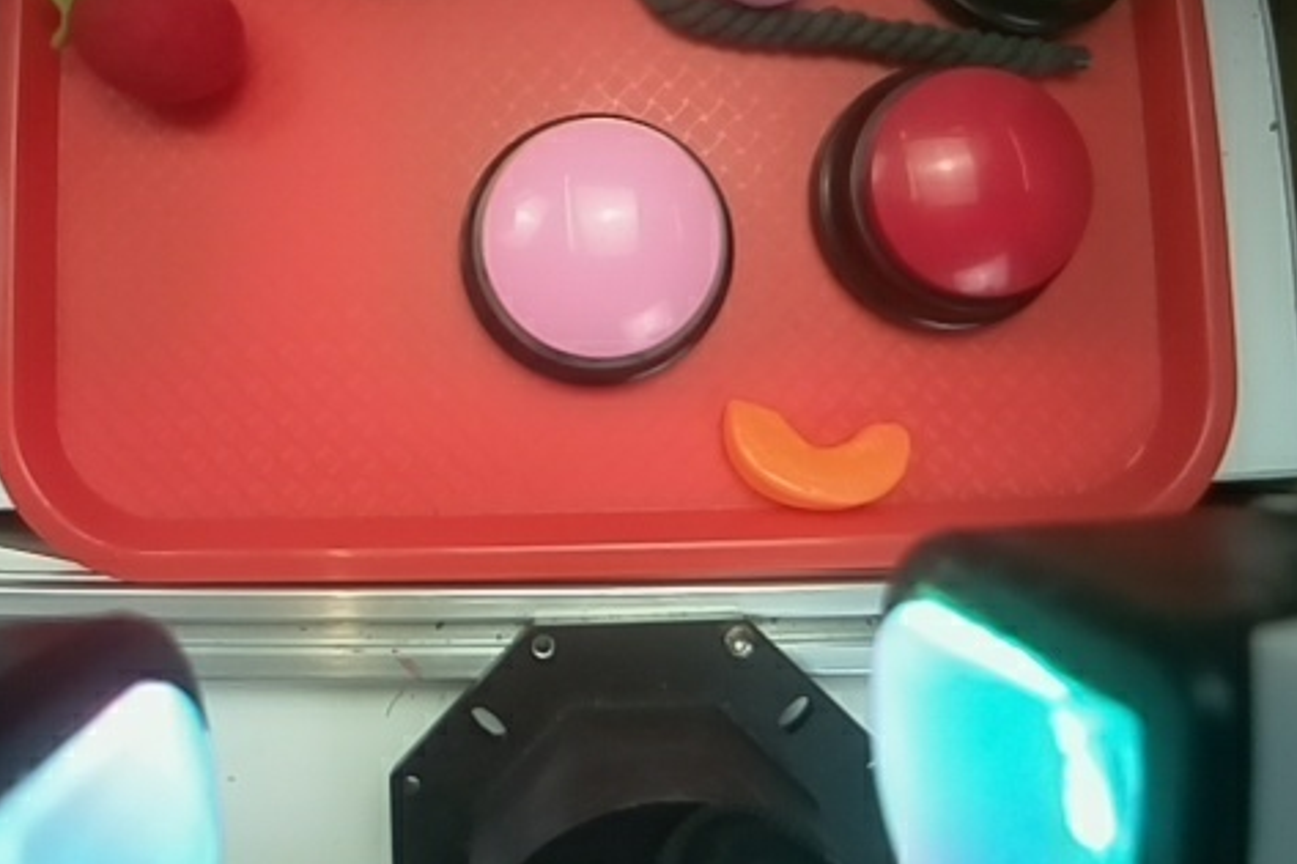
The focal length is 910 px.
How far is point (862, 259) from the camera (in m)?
0.282
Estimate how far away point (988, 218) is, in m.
0.266
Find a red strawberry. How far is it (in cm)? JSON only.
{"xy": [157, 31], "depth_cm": 26.7}
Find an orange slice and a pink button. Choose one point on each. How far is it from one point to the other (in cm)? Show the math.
Orange slice: at (818, 462), depth ≈ 29.1 cm
Pink button: at (604, 242), depth ≈ 26.7 cm
Difference across the image ≈ 9.7 cm
Depth difference = 29.1 - 26.7 = 2.4 cm
Straight-line distance = √(difference across the image² + depth difference²) = √(9.7² + 2.4²) = 10.0 cm
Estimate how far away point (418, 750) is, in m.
0.270
